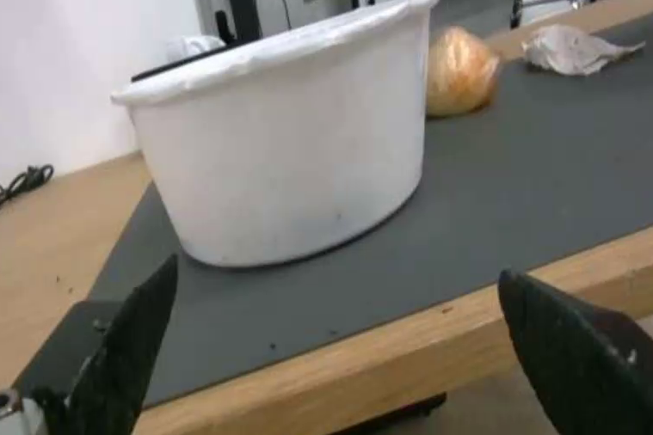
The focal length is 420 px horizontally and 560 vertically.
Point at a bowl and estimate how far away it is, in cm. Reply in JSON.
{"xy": [287, 133], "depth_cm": 21.1}
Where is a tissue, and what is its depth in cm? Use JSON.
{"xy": [575, 49], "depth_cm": 44.4}
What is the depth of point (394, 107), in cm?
23.7
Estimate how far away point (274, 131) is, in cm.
21.0
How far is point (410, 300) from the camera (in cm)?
19.9
